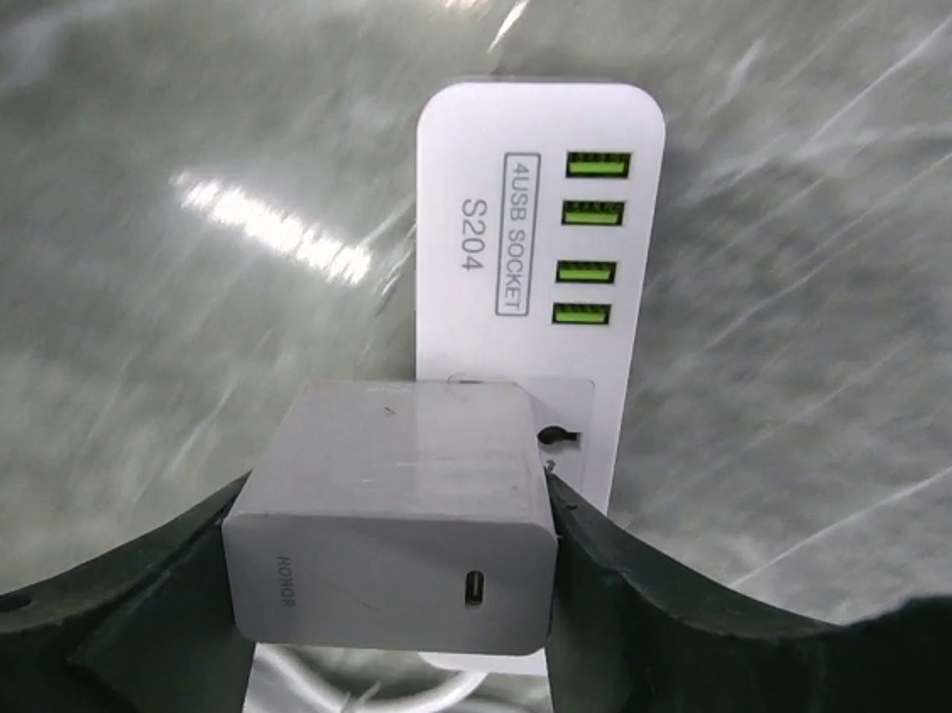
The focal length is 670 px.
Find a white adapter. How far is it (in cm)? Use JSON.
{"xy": [389, 524], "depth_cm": 10.6}
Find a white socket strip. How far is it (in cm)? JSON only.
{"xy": [536, 169], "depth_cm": 13.3}
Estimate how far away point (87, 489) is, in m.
0.234
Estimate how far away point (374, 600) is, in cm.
11.1
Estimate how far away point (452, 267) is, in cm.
14.3
